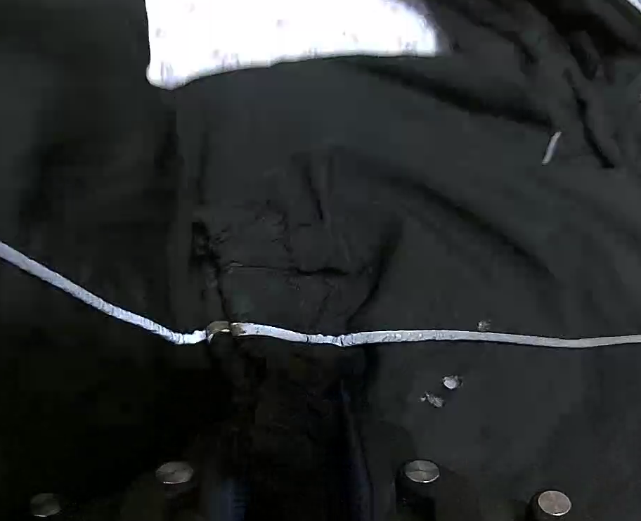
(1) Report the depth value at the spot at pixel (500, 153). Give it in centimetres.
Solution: Depth: 20.0 centimetres.
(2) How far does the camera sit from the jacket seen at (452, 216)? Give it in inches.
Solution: About 6.9 inches.
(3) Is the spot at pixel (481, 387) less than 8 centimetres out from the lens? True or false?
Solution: false
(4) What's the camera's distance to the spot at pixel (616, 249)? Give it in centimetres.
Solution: That's 18.1 centimetres.
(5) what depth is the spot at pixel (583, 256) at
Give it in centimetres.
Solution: I'd estimate 17.7 centimetres.
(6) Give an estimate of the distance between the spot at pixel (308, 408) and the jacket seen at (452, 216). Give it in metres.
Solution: They're about 0.098 metres apart.
